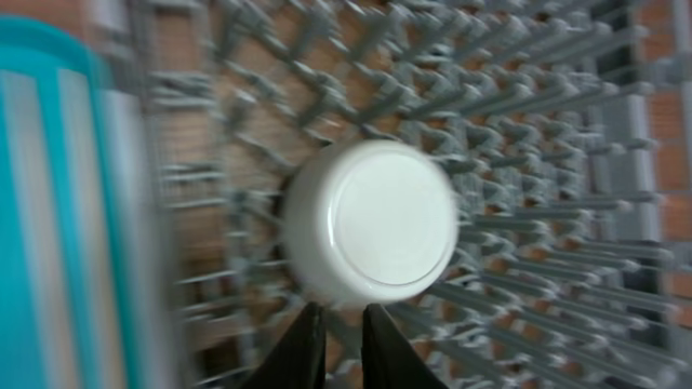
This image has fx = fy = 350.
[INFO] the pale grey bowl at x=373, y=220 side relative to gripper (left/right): right
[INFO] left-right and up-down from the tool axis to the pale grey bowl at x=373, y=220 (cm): right 2, down 3
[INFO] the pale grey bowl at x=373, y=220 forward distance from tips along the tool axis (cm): 11
